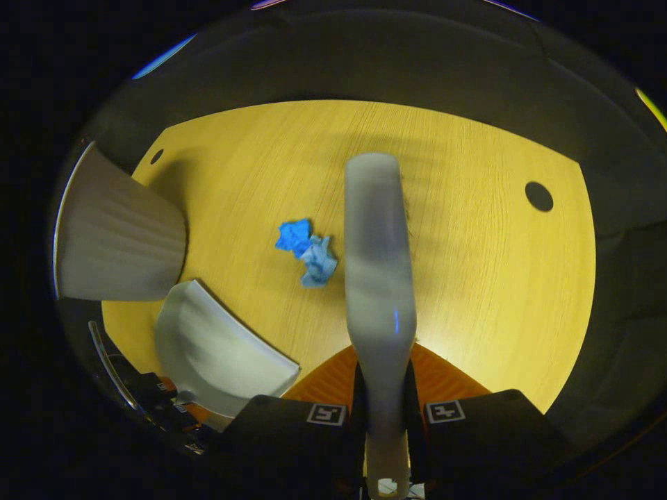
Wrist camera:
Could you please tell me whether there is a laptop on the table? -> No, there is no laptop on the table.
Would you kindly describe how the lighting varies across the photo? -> The tabletop is brightly lit, while the surroundings and the edges of the photo are very dark.
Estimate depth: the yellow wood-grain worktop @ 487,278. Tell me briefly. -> 22.7 centimetres.
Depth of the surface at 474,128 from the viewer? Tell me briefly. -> The depth is 27.9 centimetres.
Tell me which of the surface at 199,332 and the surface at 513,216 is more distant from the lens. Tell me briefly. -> I'd go with the surface at 199,332.
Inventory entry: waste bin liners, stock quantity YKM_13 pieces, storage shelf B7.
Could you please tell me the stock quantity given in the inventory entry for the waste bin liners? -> YKM_13 pieces
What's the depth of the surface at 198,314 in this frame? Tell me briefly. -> Depth: 29.6 centimetres.
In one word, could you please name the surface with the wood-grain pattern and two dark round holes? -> Table
